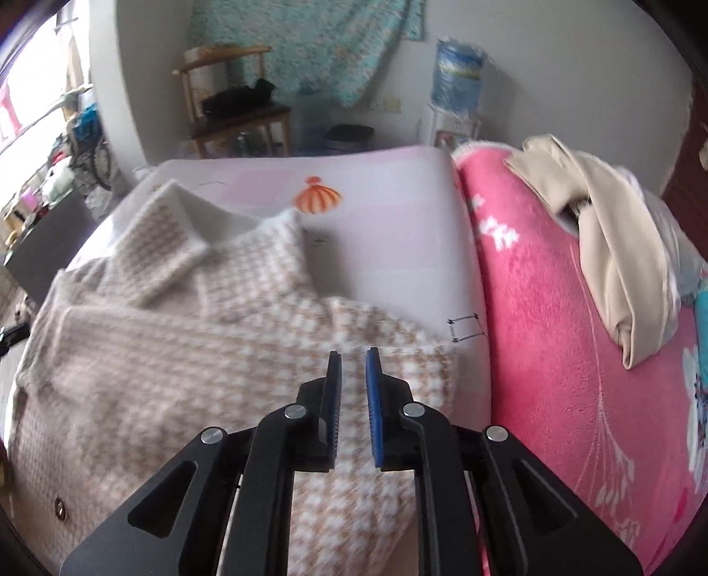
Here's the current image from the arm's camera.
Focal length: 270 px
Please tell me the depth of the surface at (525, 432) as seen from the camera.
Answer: Maybe 14.7 centimetres.
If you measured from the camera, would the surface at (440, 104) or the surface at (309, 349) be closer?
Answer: It looks like the surface at (309, 349) is nearer.
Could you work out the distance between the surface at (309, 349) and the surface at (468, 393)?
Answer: Best guess: 11.1 centimetres.
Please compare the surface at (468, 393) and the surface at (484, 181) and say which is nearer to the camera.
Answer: The surface at (468, 393) is nearer the lens.
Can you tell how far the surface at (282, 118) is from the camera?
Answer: 88.8 centimetres, roughly.
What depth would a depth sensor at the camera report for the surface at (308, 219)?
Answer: 31.4 centimetres.
